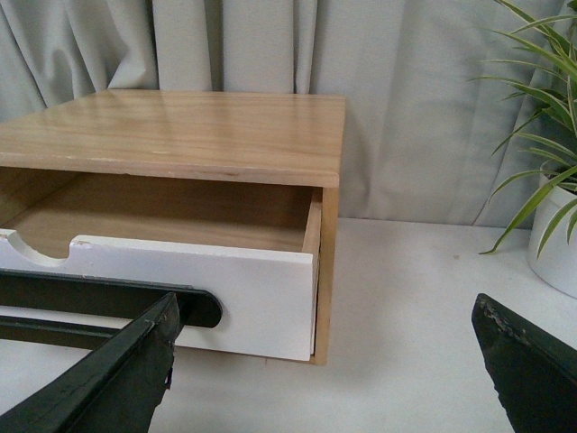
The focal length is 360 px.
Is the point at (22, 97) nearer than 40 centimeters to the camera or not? No.
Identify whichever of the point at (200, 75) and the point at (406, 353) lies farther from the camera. The point at (200, 75).
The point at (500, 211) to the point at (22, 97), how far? 76.3 centimeters.
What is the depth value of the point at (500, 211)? 56.3 centimeters.
